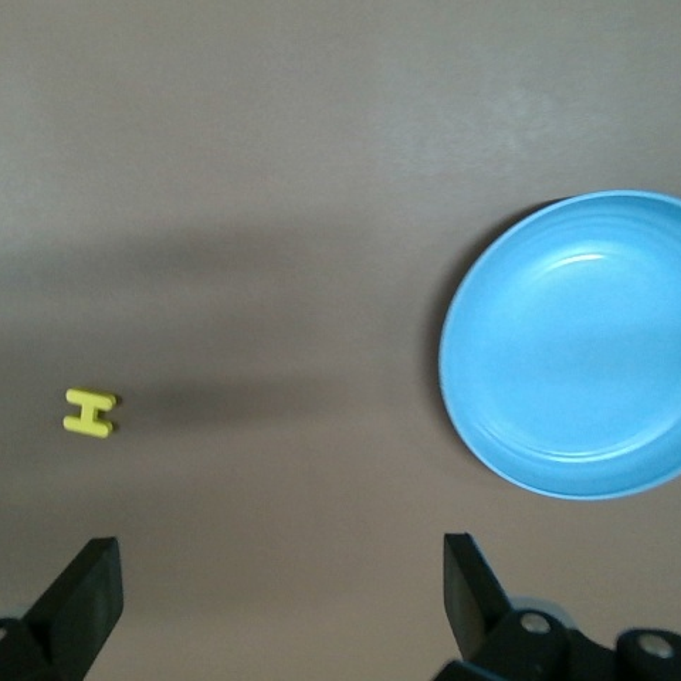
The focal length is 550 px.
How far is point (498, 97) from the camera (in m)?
0.324
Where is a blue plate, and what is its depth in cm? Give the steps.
Position in the image: (605, 346)
Opposite edges: (603, 192), (603, 497)
Apparent size = 497 - 192 = 305 px
Real size ~ 19.6 cm
Distance = focal length * real size / apparent size = 550 * 19.6 / 305 = 35.3 cm
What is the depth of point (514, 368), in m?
0.361
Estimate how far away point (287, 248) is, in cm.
35.0
